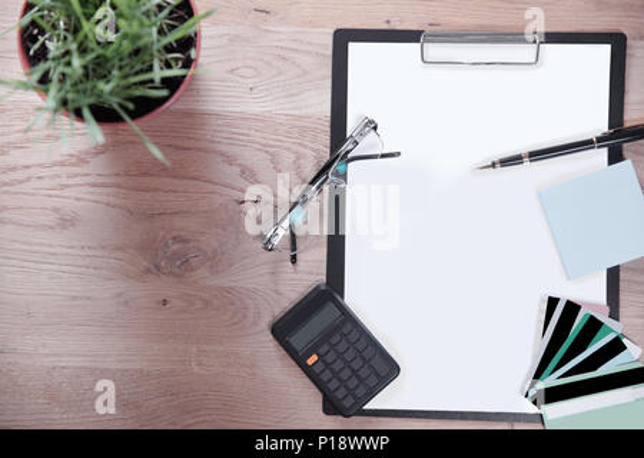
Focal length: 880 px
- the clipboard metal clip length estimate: 9.3 centimetres
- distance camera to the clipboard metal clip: 69.3 centimetres
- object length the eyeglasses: 13.3 centimetres
